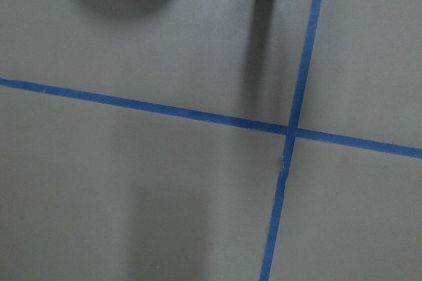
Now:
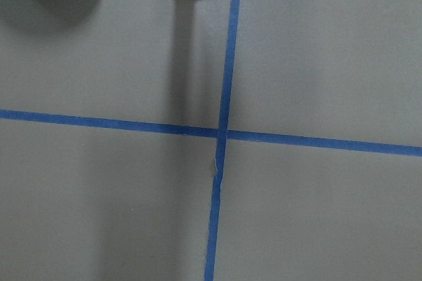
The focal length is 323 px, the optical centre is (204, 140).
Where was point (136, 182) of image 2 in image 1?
[201, 172]
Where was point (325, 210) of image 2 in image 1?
[390, 217]
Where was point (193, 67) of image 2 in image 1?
[268, 62]
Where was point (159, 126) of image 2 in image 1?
[229, 119]
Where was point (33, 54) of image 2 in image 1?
[111, 37]
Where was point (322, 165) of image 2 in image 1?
[392, 172]
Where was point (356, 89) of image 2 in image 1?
out of view
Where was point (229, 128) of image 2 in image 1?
[299, 126]
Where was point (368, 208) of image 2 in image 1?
out of view
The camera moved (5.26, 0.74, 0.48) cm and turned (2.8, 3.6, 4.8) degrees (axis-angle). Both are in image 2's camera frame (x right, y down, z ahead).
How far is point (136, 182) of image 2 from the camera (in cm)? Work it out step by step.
Match in image 1: (201, 172)
Lens distortion: small
With the camera's turn undone = (201, 172) rotated by (-2.8, -3.6, -4.8) degrees = (184, 189)
Parallax in x = 184 − 136 = 48 px
Pixels from centre = 184 − 204 = -20 px
Depth = (focal length × move right − pixels from centre × move ahead) / parallax = (323 × 5.26 − (-20) × 0.48) / 48 = (1698.98 − (-9.6)) / 48 = 1708.58 / 48 = 35.6 cm
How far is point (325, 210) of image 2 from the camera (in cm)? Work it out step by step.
Match in image 1: (390, 217)
Lens distortion: small
With the camera's turn undone = (390, 217) rotated by (-2.8, -3.6, -4.8) degrees = (372, 216)
Parallax in x = 372 − 325 = 47 px
Pixels from centre = 372 − 204 = 168 px
Depth = (focal length × move right − pixels from centre × move ahead) / parallax = (323 × 5.26 − 168 × 0.48) / 47 = (1698.98 − 80.64) / 47 = 1618.34 / 47 = 34.4 cm
